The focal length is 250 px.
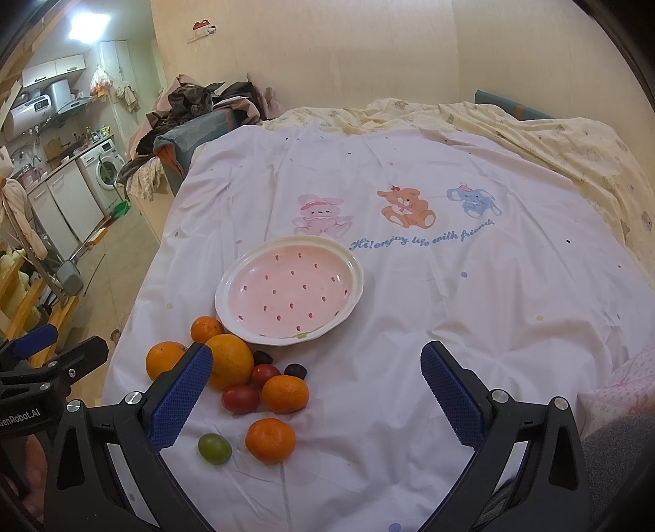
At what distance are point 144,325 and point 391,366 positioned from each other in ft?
1.09

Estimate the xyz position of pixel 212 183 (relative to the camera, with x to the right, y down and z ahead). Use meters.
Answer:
(-0.267, -0.225, 0.575)

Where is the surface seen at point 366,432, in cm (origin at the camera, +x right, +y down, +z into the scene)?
(4.3, 14.2, 18.9)

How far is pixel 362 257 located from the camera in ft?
1.22

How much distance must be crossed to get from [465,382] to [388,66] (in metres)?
1.89

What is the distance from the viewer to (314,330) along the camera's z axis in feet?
0.90

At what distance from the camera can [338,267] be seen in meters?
0.36

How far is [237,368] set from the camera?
23.7 centimetres

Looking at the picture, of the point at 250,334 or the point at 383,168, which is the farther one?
the point at 383,168

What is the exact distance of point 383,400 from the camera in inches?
8.34

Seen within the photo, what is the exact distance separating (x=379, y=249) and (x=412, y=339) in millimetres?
158

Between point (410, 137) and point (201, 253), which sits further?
point (410, 137)

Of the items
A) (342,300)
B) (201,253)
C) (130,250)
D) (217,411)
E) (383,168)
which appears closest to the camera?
(217,411)

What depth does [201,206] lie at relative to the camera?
1.681 ft

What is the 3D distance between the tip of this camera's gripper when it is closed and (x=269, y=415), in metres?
0.14

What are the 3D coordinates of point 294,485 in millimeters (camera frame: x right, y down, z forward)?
(-20, 184, 160)

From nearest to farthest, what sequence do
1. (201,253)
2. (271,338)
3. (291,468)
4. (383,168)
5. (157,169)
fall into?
(291,468) < (271,338) < (201,253) < (383,168) < (157,169)

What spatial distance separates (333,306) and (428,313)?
0.396 ft

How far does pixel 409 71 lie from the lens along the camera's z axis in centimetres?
124.0

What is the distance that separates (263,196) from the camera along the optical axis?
0.53m

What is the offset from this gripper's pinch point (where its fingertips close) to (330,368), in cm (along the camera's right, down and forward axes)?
(1.3, 6.6, 12.7)

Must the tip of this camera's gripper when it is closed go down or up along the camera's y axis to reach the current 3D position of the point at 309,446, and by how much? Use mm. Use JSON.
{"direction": "down", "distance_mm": 120}

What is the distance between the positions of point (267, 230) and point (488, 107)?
1270mm

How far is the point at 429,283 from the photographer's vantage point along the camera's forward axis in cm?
32.1

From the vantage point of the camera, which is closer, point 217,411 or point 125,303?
point 217,411

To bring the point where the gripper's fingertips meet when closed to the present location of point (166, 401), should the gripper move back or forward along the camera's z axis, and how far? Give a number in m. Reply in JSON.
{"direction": "back", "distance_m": 0.063}

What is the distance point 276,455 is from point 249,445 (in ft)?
0.09
